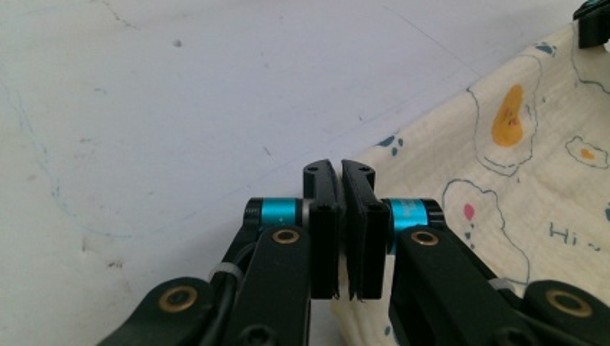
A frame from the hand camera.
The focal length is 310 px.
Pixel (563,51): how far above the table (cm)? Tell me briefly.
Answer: Pixel (563,51) is 3.5cm above the table.
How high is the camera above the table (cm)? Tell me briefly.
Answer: The lens's height over the table is 13.2cm.
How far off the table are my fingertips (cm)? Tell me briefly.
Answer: To bring its tips level with the table, the hand must descend 3.8cm.
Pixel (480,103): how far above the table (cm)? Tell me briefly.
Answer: Measured up from the table, pixel (480,103) is at 2.4cm.
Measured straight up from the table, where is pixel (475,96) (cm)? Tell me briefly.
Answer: Measured up from the table, pixel (475,96) is at 2.6cm.
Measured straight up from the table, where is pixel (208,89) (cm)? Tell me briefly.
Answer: Pixel (208,89) is 0.0cm above the table.
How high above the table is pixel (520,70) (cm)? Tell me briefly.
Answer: Relative to the table, the height of pixel (520,70) is 2.9cm.
